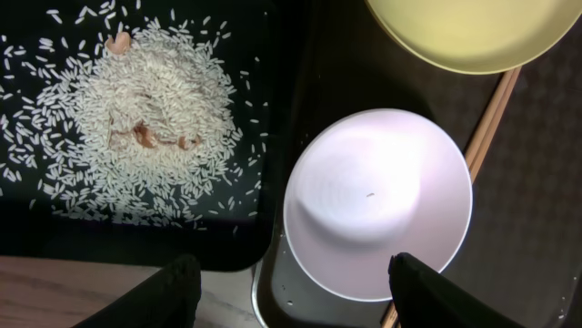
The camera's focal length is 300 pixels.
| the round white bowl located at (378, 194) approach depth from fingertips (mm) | 120 |
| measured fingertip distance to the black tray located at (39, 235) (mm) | 183 |
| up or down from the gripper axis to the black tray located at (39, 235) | down |
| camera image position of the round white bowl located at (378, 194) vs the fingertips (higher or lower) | higher |
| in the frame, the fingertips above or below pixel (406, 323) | above |
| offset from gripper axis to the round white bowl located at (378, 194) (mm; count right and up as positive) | (+65, -46) |
